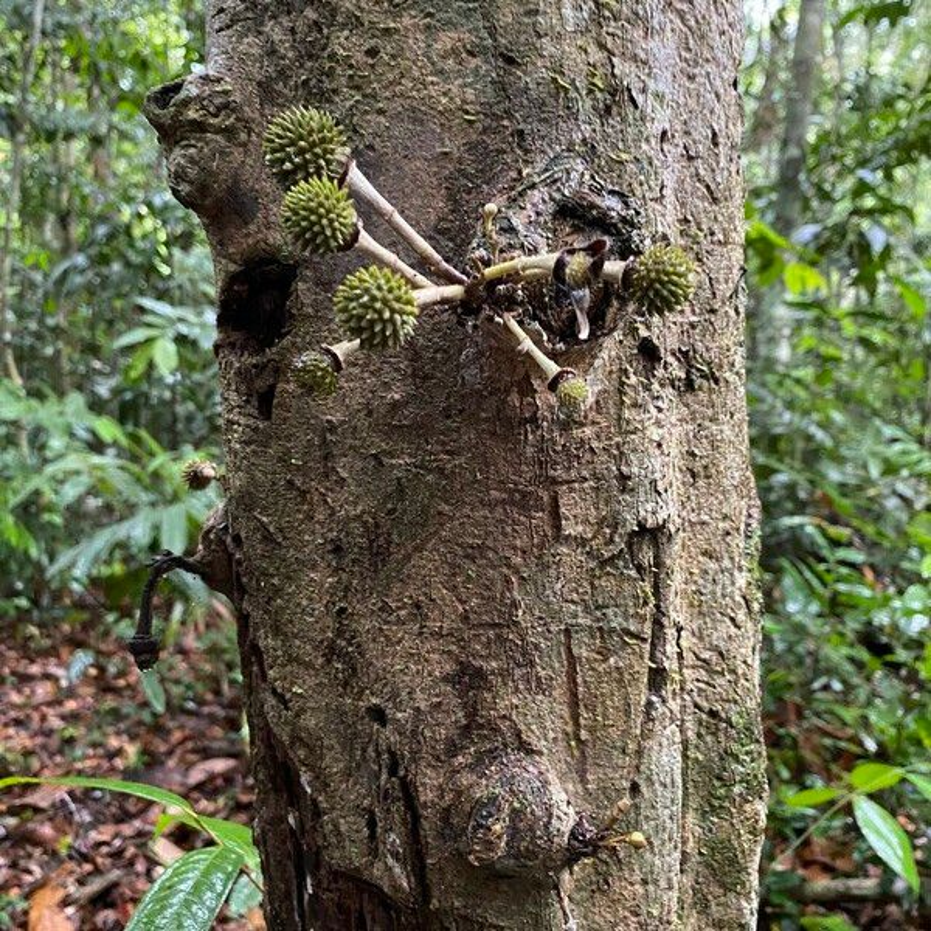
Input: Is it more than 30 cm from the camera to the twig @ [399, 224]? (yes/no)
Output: Yes.
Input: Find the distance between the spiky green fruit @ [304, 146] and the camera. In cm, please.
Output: 55.9 cm.
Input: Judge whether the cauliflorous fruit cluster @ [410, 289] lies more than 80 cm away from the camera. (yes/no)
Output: No.
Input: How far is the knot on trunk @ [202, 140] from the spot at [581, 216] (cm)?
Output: 19.1 cm.
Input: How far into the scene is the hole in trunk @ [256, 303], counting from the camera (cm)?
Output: 67.6 cm.
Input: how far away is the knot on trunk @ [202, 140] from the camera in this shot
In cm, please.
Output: 62.9 cm.
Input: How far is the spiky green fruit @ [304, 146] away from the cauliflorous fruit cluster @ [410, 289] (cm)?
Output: 7.9 cm.
